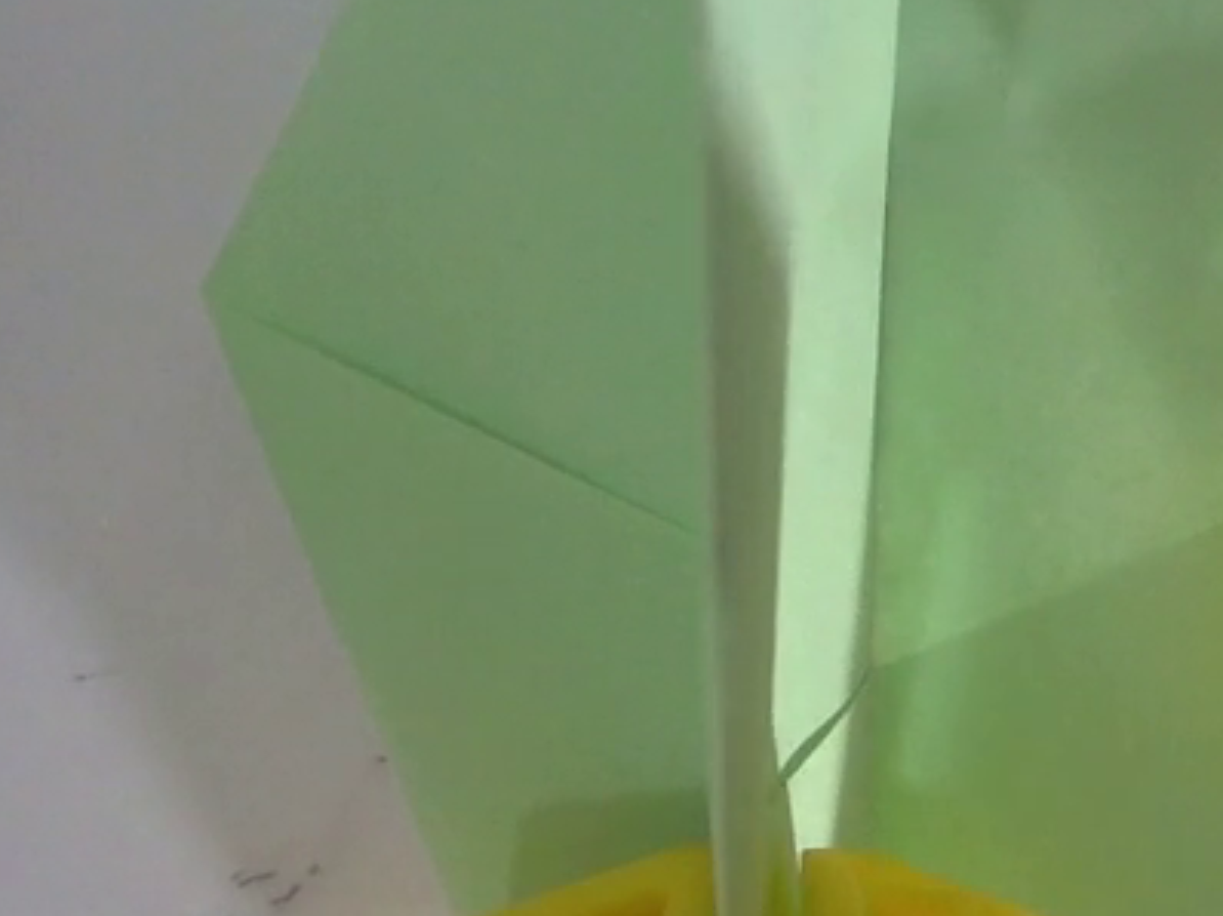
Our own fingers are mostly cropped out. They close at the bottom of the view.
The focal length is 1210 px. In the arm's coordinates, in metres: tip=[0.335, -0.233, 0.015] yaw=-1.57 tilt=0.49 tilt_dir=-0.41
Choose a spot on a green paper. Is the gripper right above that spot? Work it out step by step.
Green paper: at (1070, 265)
Spot straight below the gripper: (770, 910)
Offset right in the image ≈ 0.024 m
Offset up in the image ≈ 0.051 m
Image right, in the arm's axes = (cos(yaw), sin(yaw)) = (cos(-1.57), sin(-1.57)) = (0.001, -1.000)
Image up, in the arm's axes = (-sin(yaw), cos(yaw)) = (1.000, 0.001)
Move = offset right × image right + offset up × image up = 0.024 × (0.001, -1.000) + 0.051 × (1.000, 0.001) = (0.051, -0.024) m
New position = tip + move = (0.335, -0.233) + (0.051, -0.024) = (0.386, -0.257) m
Distance to move = √(0.051² + (-0.024)²) = 0.056 m
Lined up (within 0.02 m)? 0.056 ≥ 0.02, so no
